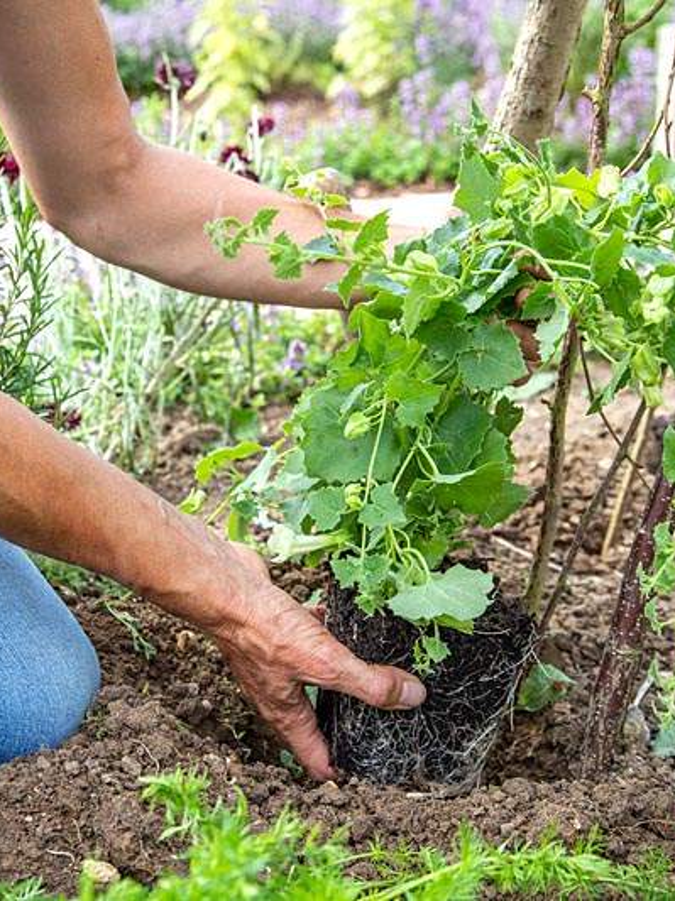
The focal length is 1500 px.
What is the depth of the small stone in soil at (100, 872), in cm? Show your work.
Endpoints: (80, 874), (120, 874)
True span ≈ 3.9 cm
Apparent span = 120 − 80 = 40 px
Depth = focal length × true span / apparent span = 1500 × 3.9 / 40 = 146.2 cm
